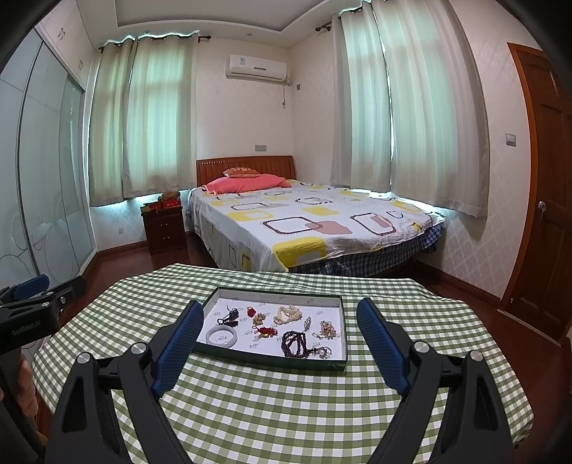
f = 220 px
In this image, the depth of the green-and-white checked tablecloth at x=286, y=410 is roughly 0.3 meters.
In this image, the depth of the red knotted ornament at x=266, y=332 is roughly 0.5 meters.
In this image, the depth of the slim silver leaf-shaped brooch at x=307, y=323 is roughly 0.5 meters.
